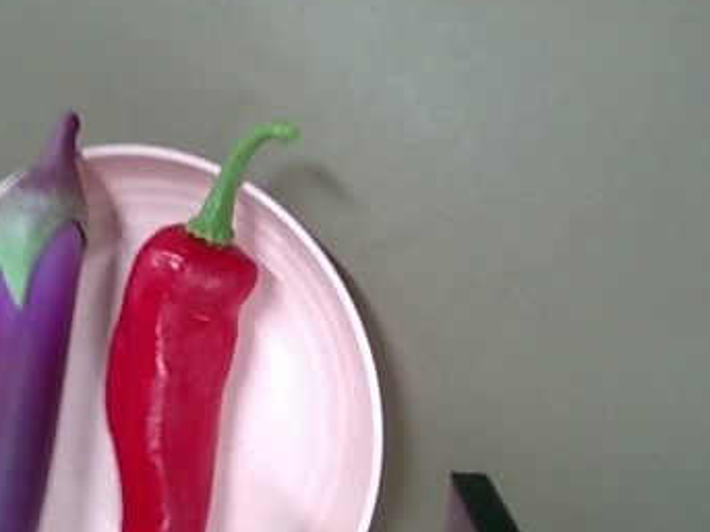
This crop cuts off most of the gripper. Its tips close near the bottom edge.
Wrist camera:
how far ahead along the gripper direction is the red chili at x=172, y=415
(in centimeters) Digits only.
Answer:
10.5
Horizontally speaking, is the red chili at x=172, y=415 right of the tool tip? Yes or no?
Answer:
no
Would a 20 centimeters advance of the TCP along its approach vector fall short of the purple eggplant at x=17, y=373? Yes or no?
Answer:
no
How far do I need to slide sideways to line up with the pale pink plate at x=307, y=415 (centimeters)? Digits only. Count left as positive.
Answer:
-2.7
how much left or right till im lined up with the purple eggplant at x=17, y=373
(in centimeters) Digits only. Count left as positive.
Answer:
+7.4
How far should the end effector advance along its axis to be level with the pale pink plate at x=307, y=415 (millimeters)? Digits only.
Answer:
122
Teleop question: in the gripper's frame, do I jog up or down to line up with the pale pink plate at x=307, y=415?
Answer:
down
